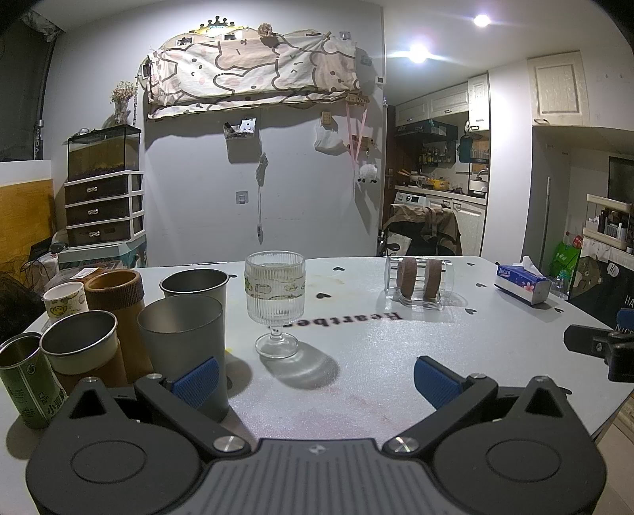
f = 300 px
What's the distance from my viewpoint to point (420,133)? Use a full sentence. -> Along the camera's viewing axis, point (420,133) is 109.2 inches out.
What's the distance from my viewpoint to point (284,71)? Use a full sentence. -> Along the camera's viewing axis, point (284,71) is 41.1 inches out.
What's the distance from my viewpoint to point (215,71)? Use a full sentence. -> Along the camera's viewing axis, point (215,71) is 38.6 inches out.
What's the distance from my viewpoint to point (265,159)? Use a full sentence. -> Along the camera's viewing axis, point (265,159) is 47.8 inches out.
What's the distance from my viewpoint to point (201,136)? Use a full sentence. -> Along the camera's viewing axis, point (201,136) is 43.7 inches out.
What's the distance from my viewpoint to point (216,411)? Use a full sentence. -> Along the camera's viewing axis, point (216,411) is 9.8 inches out.
